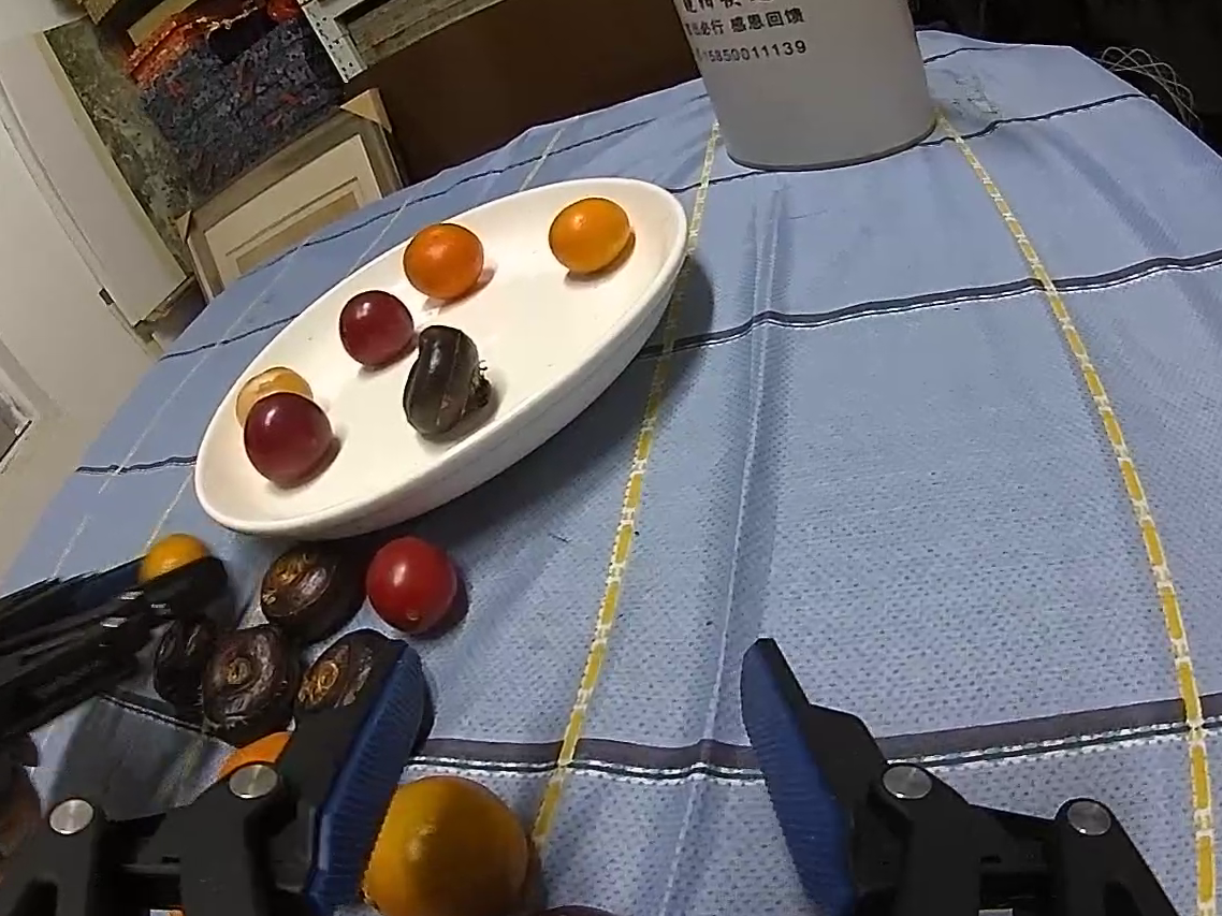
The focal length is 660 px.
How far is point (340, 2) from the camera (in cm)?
95.9
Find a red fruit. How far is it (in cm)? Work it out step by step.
Position in the image: (409, 579)
Opposite edges: (391, 624), (431, 544)
Size in the image = sqrt((431 - 391)^2 + (624 - 544)^2) = 89 px
Actual size ≈ 2.7 cm
Depth = focal length * actual size / size in the image = 660 * 2.7 / 89 = 20.0 cm
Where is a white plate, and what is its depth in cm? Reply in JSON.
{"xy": [553, 336], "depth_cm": 28.1}
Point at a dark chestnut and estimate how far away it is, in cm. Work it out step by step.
Position in the image: (446, 390)
Opposite edges: (434, 436), (464, 333)
Size in the image = sqrt((464 - 434)^2 + (436 - 333)^2) = 107 px
Actual size ≈ 4.0 cm
Depth = focal length * actual size / size in the image = 660 * 4.0 / 107 = 24.7 cm
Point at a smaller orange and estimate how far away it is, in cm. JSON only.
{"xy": [446, 255], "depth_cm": 33.4}
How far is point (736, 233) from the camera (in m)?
0.301
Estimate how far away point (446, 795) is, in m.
0.127
